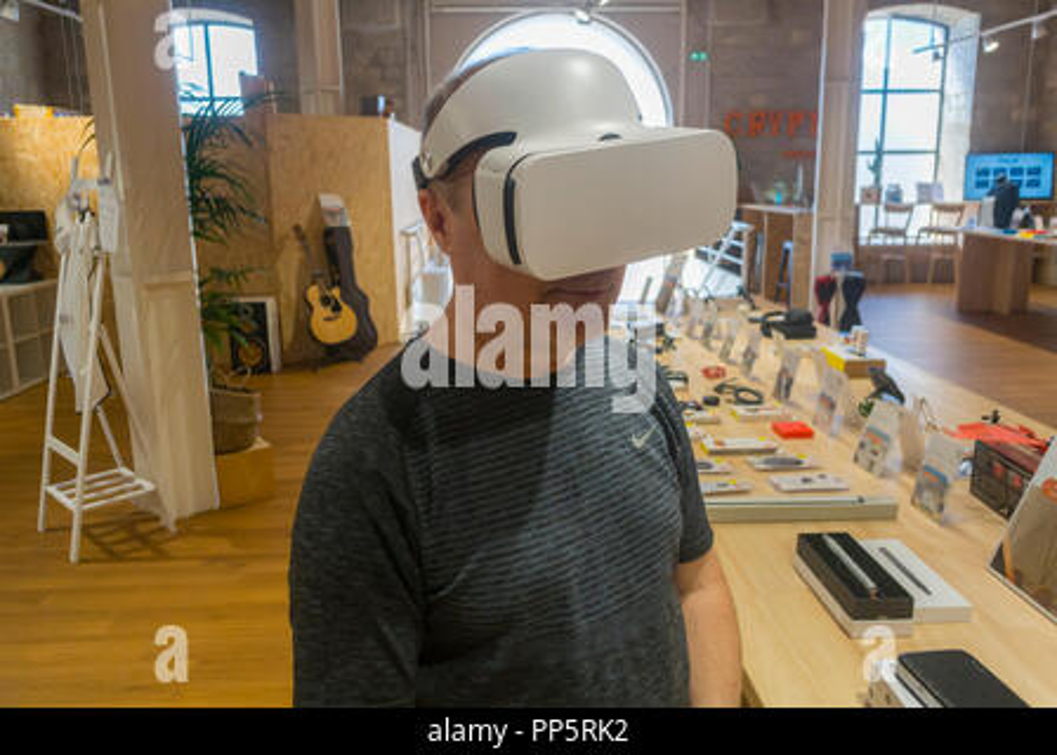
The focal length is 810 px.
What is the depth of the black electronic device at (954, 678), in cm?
93.8
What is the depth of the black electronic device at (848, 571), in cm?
120.9
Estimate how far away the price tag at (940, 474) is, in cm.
155.3
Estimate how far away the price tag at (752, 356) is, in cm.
273.9
